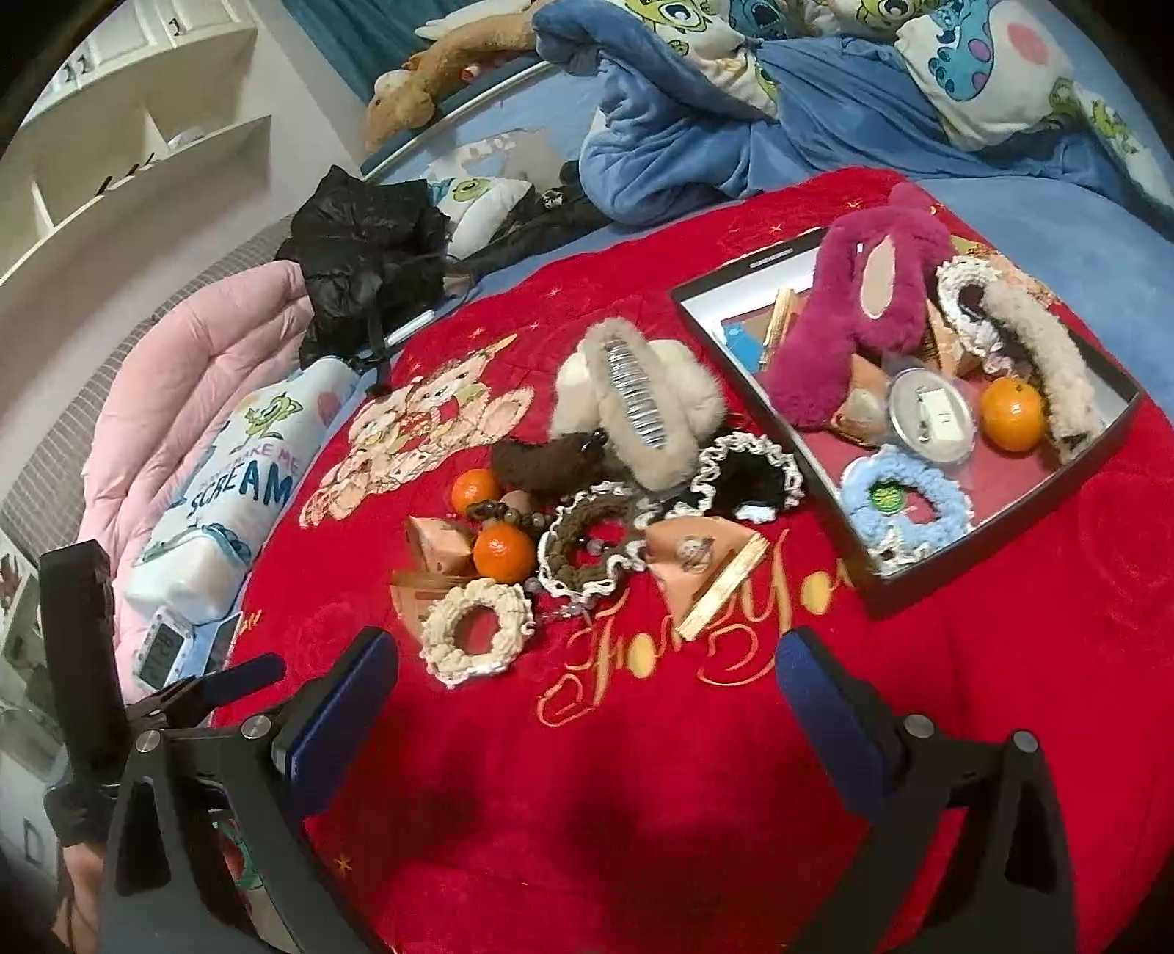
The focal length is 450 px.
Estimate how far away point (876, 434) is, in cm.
19.2
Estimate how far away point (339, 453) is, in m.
0.588
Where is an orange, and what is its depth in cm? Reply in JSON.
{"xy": [503, 551], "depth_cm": 26.5}
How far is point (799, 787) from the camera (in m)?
0.130
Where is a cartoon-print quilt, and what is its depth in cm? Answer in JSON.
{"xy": [625, 793], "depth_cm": 16.2}
